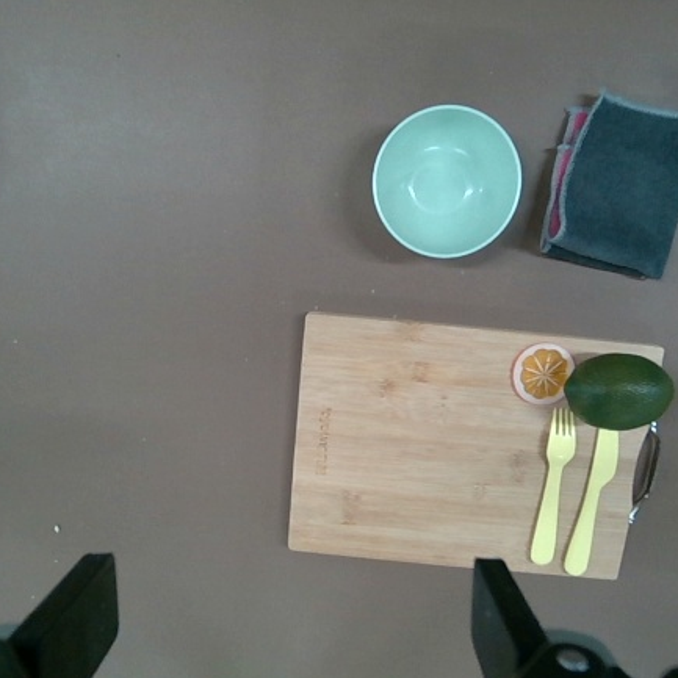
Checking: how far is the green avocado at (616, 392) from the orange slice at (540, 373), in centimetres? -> 7.0 centimetres
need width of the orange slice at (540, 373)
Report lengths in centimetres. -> 4.8 centimetres
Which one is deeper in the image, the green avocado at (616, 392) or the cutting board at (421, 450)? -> the cutting board
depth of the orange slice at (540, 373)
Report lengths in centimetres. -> 54.9 centimetres
